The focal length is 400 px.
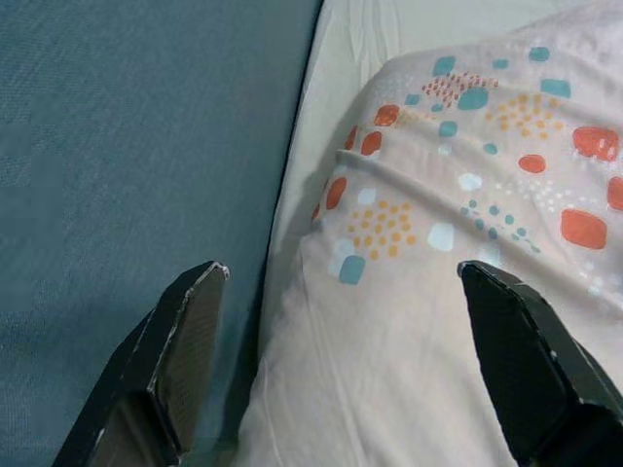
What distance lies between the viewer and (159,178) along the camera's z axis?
0.249 m

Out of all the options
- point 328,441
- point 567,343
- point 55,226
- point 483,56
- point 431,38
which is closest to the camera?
point 567,343

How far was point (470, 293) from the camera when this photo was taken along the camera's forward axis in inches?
4.18

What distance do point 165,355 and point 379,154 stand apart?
30.7cm

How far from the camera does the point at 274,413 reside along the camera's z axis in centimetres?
25.8

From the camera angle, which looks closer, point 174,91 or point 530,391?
point 530,391

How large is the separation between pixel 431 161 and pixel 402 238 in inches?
3.03

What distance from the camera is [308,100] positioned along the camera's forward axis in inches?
22.08

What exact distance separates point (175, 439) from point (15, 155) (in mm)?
135

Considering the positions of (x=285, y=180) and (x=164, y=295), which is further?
(x=285, y=180)

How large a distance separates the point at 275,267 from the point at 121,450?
37.3 cm

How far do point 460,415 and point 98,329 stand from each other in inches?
8.00

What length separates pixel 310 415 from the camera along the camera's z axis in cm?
24.9

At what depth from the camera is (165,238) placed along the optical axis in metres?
0.260

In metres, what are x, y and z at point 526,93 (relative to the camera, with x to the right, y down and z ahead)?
(0.183, -0.120, 0.343)

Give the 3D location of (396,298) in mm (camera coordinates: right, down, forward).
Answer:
(55, 44, 266)

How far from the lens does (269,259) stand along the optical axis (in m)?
0.457

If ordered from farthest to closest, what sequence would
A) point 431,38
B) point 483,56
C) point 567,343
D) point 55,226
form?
point 431,38 > point 483,56 > point 55,226 > point 567,343

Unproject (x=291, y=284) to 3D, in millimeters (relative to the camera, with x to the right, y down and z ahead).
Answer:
(-18, 41, 313)

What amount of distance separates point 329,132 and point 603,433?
18.86 inches

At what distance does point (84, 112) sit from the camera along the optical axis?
0.183 m

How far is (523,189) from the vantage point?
0.289 metres

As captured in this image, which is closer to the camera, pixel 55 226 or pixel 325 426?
pixel 55 226
